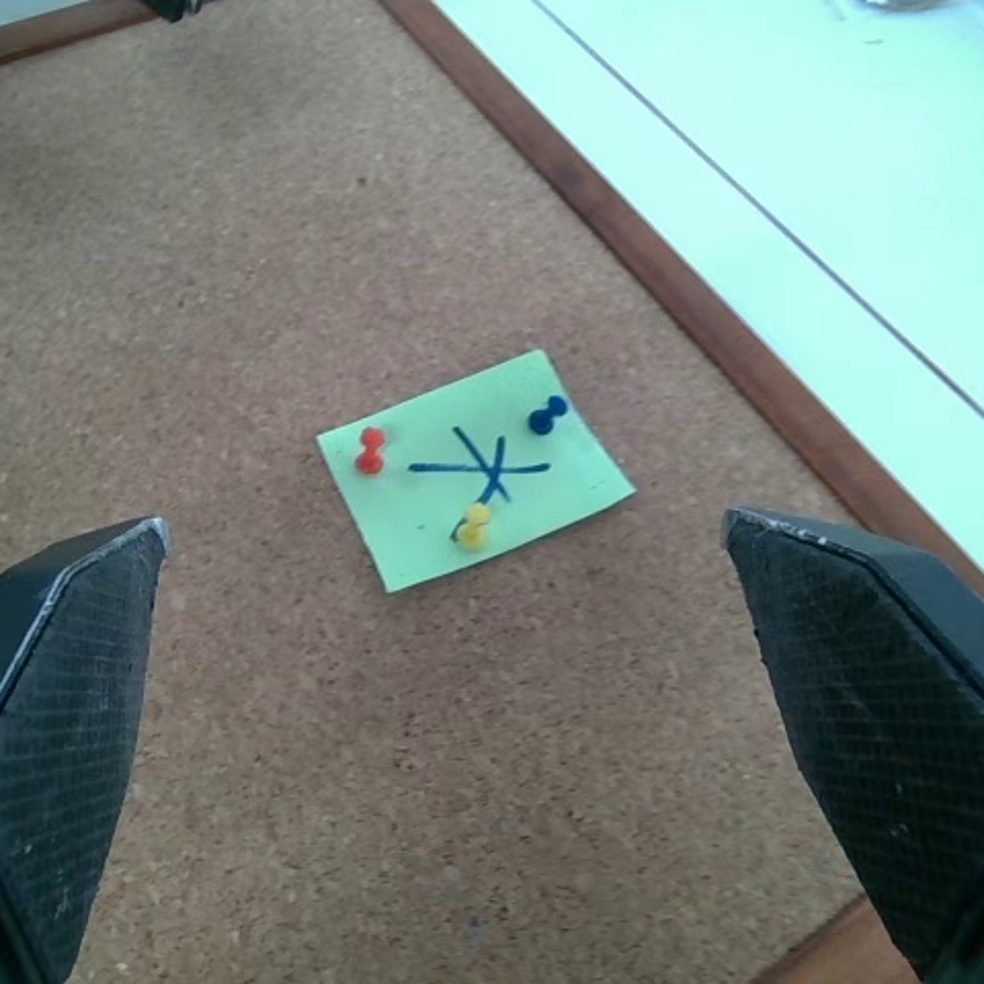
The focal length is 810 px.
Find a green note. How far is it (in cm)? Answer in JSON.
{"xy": [406, 511], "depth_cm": 22.4}
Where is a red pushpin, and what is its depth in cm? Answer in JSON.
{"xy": [372, 460], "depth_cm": 22.8}
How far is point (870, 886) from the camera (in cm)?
7.5
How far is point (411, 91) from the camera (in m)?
0.306
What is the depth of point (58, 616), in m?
0.072
